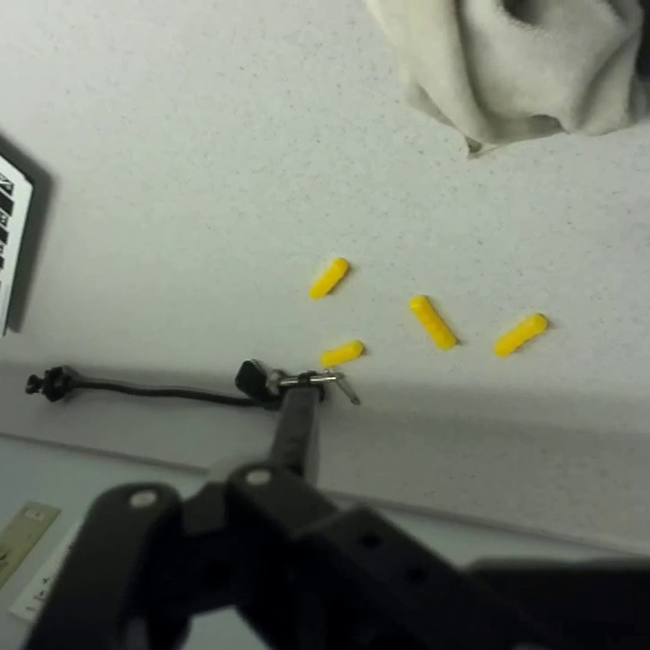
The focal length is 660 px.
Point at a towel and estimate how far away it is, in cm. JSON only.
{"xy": [518, 66], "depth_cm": 28.6}
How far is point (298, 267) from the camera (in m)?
0.570
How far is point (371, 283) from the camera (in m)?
0.543
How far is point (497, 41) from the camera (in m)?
0.279
